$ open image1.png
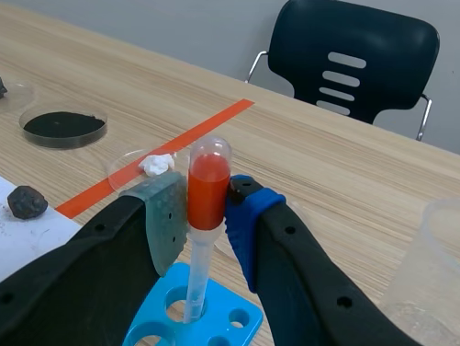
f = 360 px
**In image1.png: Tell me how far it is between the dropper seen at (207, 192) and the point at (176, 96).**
418 millimetres.

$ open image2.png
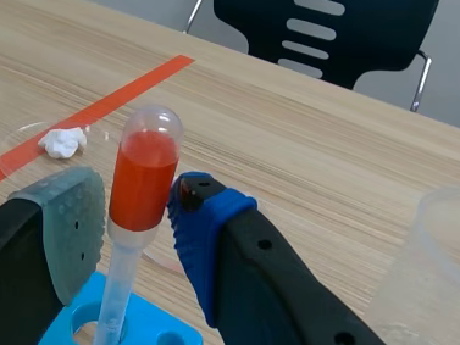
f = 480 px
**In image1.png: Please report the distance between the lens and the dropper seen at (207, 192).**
113 millimetres.

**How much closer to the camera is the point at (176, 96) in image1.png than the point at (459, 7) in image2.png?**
825 millimetres.

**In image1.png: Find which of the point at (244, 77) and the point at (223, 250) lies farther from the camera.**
The point at (244, 77).

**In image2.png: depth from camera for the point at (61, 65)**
452 millimetres.

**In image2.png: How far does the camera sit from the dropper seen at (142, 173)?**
93 millimetres.

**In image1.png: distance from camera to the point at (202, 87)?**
551 millimetres.

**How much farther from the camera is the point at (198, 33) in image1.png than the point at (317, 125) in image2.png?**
689 millimetres.

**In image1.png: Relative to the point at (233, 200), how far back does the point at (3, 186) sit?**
204 millimetres.

